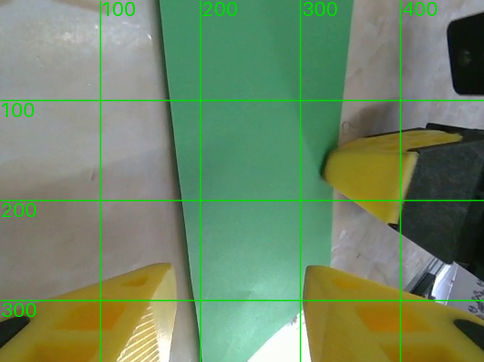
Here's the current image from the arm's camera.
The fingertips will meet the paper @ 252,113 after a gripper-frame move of 0.00 m to the right, 0.03 m up and 0.05 m forward.
